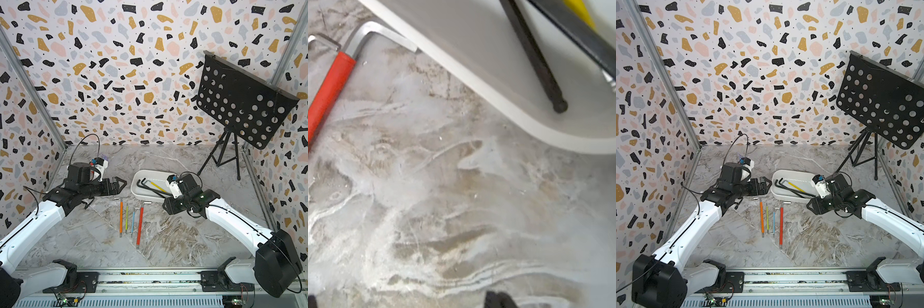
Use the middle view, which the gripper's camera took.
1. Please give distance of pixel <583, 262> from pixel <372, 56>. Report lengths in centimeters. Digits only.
17.9
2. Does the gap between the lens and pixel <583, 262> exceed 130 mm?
yes
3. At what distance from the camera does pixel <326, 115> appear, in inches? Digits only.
9.6
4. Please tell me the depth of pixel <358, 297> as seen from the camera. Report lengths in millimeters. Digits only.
238
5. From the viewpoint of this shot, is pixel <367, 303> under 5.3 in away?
no
